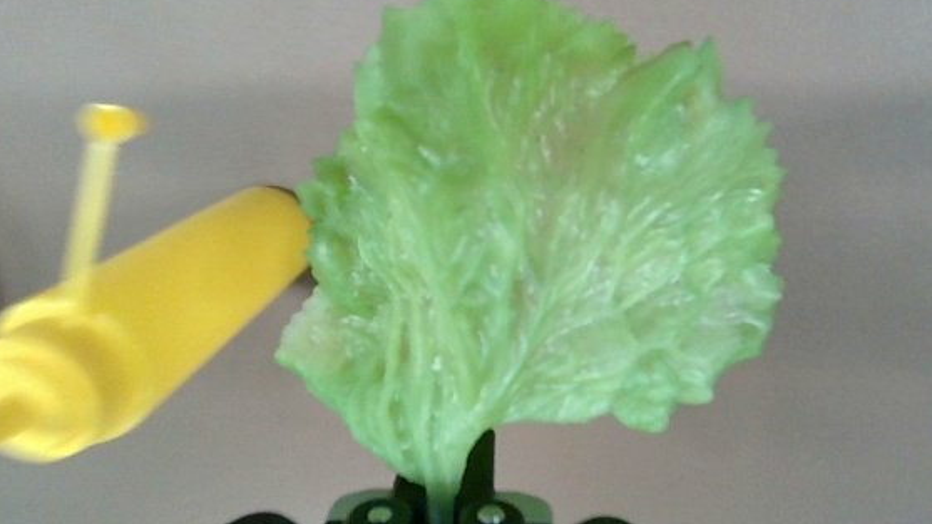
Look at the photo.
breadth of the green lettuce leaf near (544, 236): 0.110 m
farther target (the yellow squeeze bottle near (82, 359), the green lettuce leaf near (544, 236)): the yellow squeeze bottle
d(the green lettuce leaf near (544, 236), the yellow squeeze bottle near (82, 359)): 0.129 m
